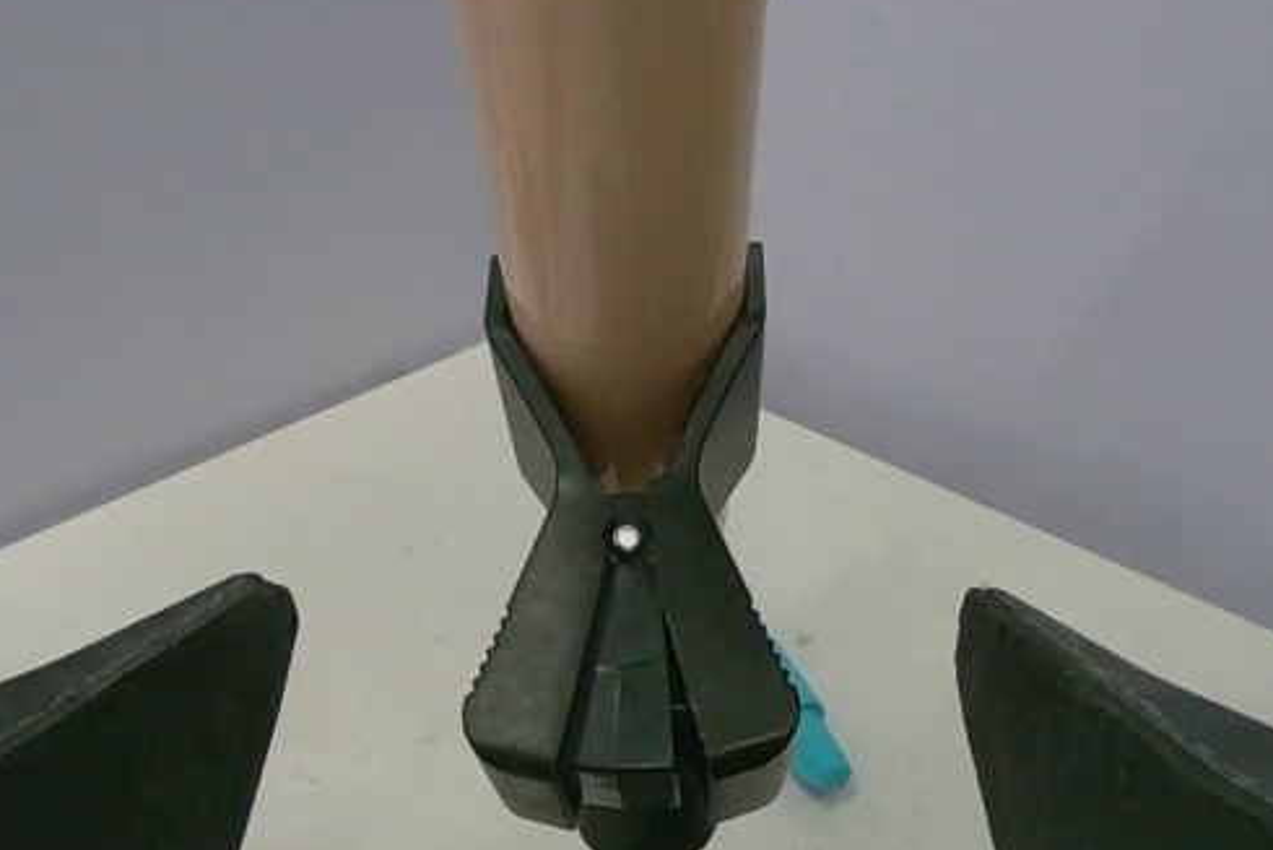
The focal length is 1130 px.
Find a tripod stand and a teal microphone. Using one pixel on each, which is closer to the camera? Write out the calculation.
Tripod stand: at (627, 708), depth ≈ 13.0 cm
Teal microphone: at (827, 762), depth ≈ 49.9 cm
Compare the depths: 13.0 < 49.9
Answer: tripod stand
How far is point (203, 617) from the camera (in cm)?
12.4
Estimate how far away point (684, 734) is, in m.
0.13
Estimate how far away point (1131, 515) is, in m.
0.69
